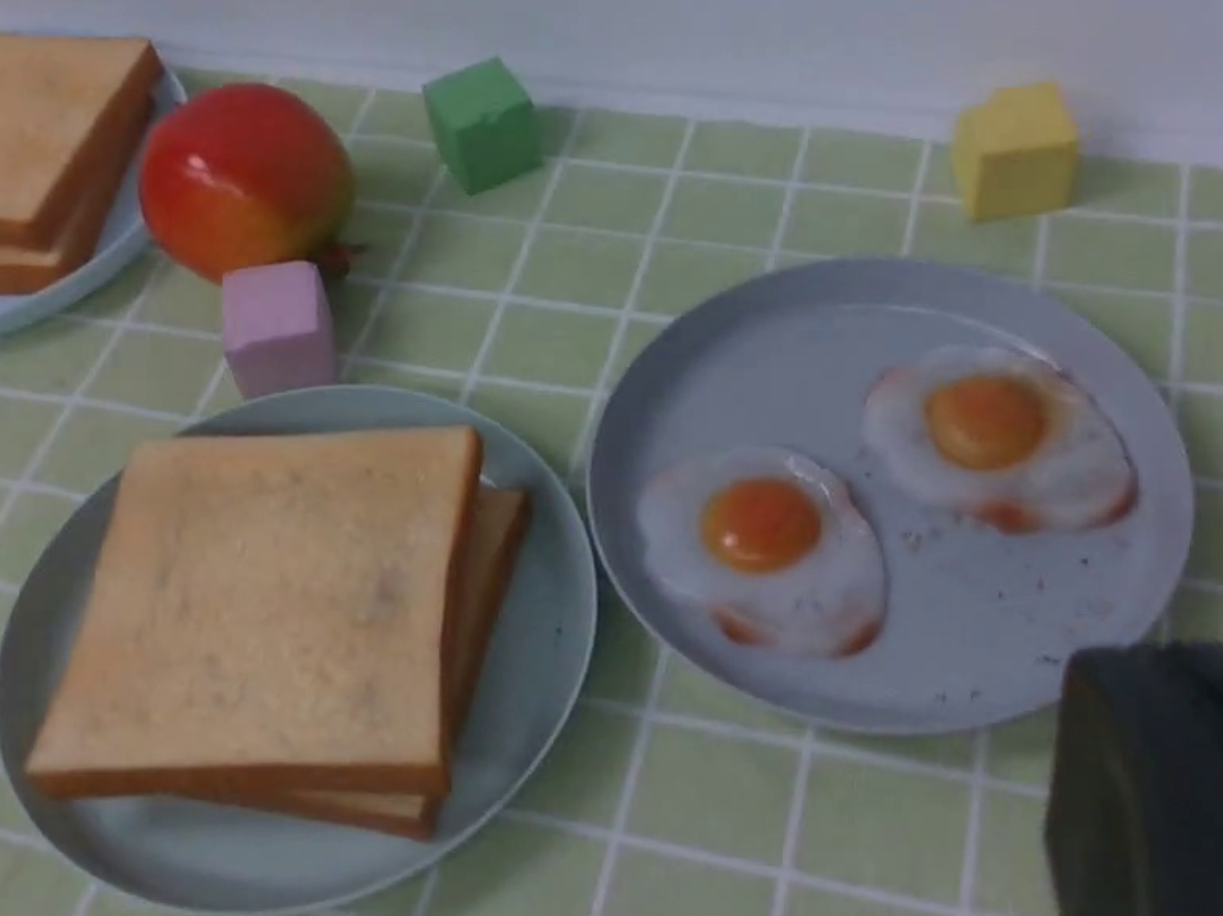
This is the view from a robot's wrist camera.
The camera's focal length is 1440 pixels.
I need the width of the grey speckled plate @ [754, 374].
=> roughly 186 mm
